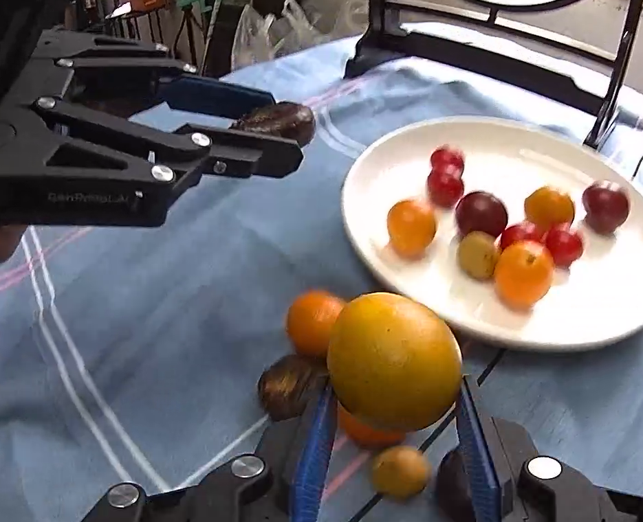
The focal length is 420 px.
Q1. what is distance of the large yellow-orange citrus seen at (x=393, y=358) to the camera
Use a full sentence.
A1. The scene depth at the large yellow-orange citrus seen at (x=393, y=358) is 103 mm.

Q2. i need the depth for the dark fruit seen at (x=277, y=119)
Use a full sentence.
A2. The dark fruit seen at (x=277, y=119) has a depth from the camera of 180 mm.

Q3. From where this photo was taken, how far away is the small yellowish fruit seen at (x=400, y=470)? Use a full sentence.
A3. The camera is separated from the small yellowish fruit seen at (x=400, y=470) by 169 mm.

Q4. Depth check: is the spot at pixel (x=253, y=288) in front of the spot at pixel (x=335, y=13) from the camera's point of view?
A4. yes

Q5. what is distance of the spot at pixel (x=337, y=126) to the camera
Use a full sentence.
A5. From the lens, the spot at pixel (x=337, y=126) is about 429 mm away.

